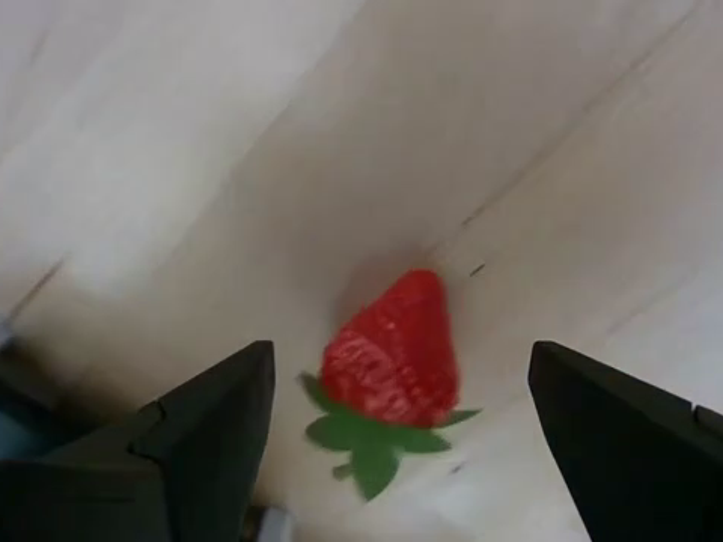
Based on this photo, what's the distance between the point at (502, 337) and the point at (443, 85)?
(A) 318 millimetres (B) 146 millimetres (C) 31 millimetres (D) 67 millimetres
D

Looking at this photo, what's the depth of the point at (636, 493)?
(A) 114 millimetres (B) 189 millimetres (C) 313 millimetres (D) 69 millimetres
D

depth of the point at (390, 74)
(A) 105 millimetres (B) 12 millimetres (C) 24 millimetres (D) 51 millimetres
A

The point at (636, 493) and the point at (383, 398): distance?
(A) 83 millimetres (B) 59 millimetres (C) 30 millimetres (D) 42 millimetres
B

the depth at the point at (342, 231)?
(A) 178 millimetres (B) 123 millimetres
B

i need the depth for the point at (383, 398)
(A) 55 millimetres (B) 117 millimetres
B

